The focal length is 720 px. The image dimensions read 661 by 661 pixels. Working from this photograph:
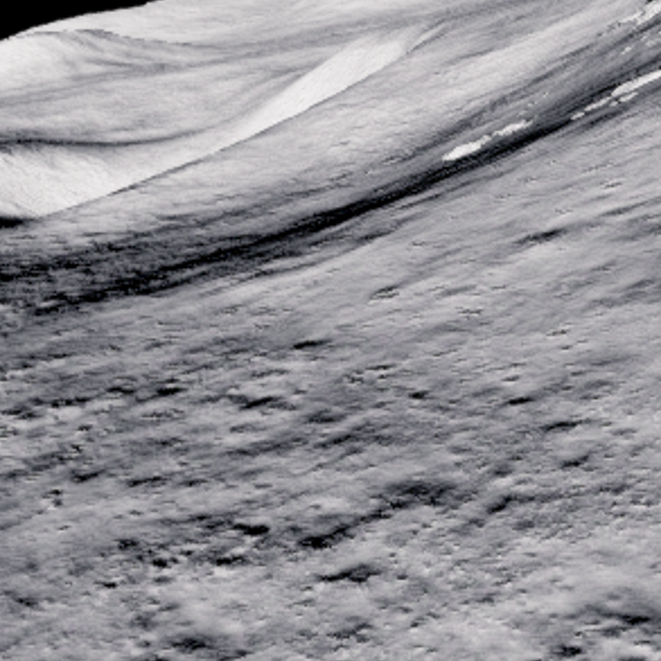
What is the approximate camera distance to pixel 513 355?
14.1 metres

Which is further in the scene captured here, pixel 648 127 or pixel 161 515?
pixel 648 127

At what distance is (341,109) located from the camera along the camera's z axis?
67.2 meters

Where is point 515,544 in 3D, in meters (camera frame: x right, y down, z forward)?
(2.53, 2.93, 9.35)

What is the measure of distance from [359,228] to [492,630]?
21.6m

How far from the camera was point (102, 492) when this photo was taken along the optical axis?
14876mm

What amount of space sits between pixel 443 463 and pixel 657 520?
147 inches

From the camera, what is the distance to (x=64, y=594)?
11921mm

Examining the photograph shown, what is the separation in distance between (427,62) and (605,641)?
68344mm

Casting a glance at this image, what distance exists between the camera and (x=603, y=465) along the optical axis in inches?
399

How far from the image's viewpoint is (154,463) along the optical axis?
50.4 feet

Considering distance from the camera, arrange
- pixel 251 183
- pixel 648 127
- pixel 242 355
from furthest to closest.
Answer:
pixel 251 183
pixel 648 127
pixel 242 355

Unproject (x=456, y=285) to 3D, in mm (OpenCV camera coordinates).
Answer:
(3211, -1037, 18256)

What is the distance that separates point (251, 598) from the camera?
33.6 feet

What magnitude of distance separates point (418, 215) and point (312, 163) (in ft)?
106

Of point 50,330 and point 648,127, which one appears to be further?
point 50,330

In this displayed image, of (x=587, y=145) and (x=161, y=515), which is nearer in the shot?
(x=161, y=515)

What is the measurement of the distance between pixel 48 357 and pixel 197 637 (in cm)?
1819

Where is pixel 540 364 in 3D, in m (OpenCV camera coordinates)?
(3.97, 0.68, 13.36)

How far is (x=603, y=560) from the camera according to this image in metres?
8.53

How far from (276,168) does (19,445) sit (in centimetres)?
4359

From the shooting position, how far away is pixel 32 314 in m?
34.3

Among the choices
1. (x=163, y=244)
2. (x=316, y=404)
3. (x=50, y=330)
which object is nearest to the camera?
(x=316, y=404)
